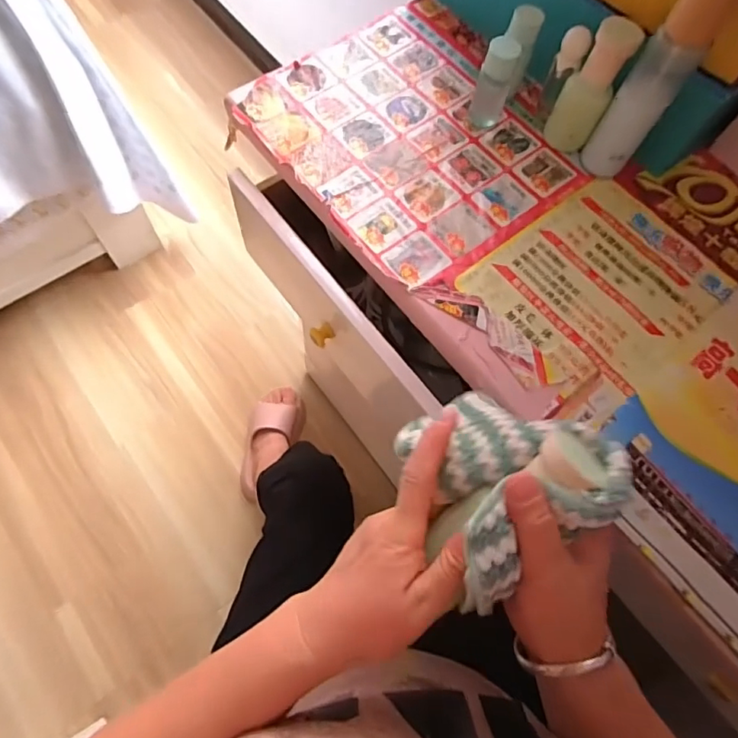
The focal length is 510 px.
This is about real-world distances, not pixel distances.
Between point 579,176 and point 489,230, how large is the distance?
0.12m

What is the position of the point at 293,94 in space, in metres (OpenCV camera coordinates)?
(-0.076, -0.271, 0.499)

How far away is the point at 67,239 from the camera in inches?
42.37

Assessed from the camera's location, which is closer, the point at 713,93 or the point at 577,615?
the point at 577,615

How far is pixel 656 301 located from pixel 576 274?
6.9 centimetres

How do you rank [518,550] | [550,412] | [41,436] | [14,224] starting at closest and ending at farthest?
[518,550], [550,412], [14,224], [41,436]

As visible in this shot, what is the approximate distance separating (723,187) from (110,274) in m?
1.25

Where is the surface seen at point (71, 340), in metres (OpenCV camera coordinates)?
(-0.688, -0.066, 1.149)

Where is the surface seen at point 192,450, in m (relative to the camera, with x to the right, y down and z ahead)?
(-0.376, 0.174, 1.069)

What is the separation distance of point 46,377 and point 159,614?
1.902 ft

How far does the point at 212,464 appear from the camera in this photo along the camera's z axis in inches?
41.77

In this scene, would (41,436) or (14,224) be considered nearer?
(14,224)

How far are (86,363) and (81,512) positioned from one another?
333mm

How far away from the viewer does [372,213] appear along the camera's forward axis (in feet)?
1.48

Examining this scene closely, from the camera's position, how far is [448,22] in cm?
55.9

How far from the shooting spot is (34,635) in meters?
0.93

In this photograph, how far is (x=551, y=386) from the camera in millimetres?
406

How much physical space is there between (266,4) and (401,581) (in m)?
1.50

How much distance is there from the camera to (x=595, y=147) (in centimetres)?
47.6

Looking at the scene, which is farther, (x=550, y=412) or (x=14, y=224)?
(x=14, y=224)

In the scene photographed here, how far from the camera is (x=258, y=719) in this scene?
0.26 metres

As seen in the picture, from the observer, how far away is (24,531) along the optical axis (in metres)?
0.99

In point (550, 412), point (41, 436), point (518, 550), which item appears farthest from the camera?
point (41, 436)
